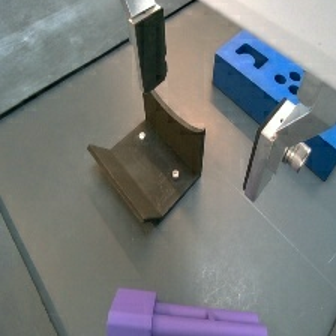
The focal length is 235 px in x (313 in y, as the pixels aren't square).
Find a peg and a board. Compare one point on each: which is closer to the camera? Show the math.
Peg: at (180, 332), depth ≈ 21.8 cm
Board: at (254, 77), depth ≈ 37.0 cm
Comparison: 21.8 < 37.0
Closer to the camera: peg
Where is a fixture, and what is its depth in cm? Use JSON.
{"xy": [152, 163], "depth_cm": 34.3}
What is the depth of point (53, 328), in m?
0.241
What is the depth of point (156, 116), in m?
0.347
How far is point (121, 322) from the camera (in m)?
0.209
